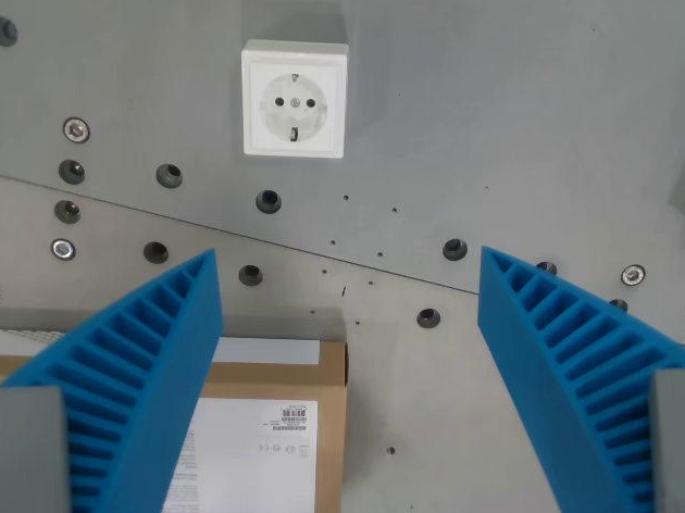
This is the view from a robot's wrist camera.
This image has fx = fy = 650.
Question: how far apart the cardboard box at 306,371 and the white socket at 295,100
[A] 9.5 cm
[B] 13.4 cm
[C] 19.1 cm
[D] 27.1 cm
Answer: [C]

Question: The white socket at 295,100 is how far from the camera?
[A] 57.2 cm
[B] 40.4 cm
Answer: [B]

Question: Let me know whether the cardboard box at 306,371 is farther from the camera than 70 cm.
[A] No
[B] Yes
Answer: [A]

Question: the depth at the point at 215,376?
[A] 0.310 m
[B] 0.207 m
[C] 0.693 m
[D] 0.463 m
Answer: [D]

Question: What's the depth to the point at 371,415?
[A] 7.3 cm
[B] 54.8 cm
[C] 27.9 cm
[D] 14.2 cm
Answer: [B]

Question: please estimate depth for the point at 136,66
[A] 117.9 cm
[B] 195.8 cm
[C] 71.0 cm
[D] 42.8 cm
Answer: [D]

